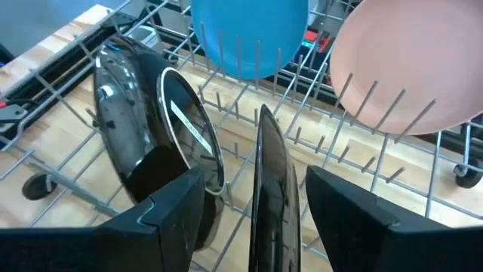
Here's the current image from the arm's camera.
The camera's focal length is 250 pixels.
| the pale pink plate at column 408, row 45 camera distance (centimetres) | 30.5 |
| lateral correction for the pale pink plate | right |
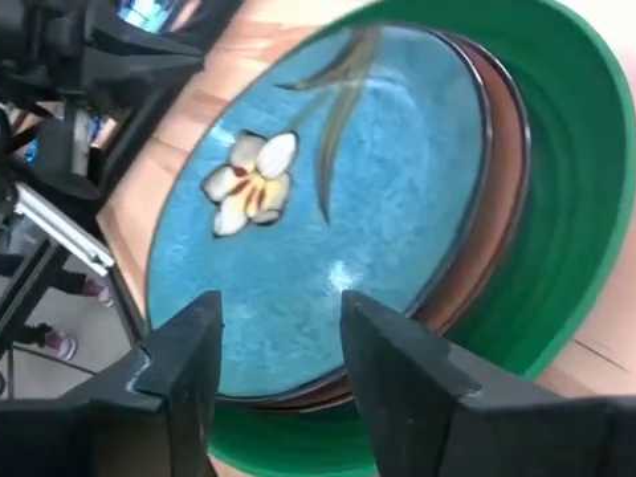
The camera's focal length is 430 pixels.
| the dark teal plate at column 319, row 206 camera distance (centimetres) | 21.7 |
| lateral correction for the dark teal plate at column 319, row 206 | right |
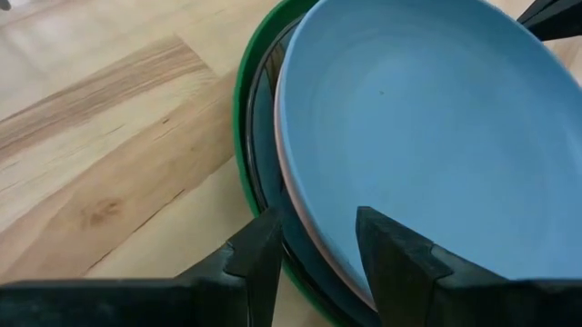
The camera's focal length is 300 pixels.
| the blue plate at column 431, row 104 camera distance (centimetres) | 17.8 |
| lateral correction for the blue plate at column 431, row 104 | right |
